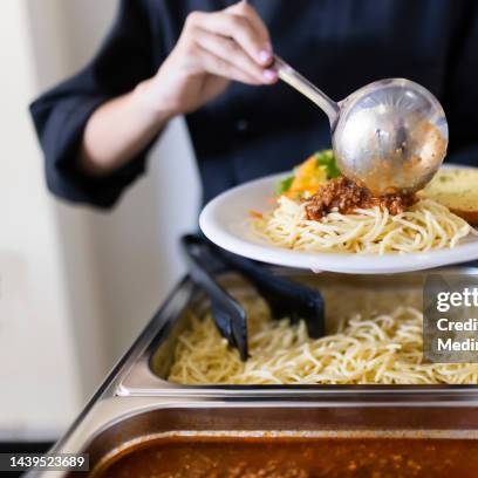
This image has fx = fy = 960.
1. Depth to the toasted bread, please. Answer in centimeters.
74 cm
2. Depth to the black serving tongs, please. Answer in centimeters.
81 cm
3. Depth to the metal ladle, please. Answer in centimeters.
66 cm
